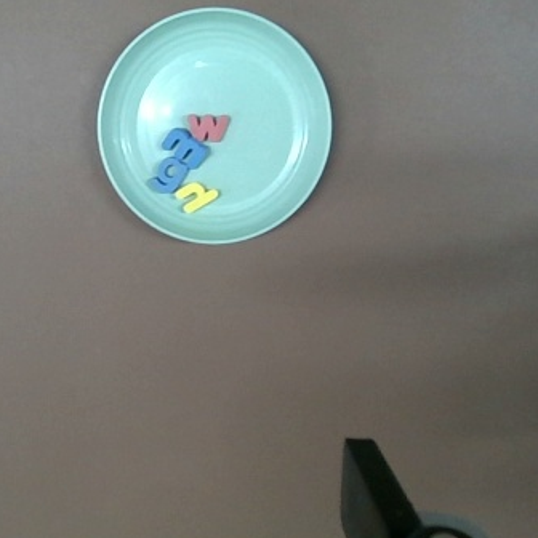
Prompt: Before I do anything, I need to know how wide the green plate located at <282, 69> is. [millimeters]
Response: 200 millimeters

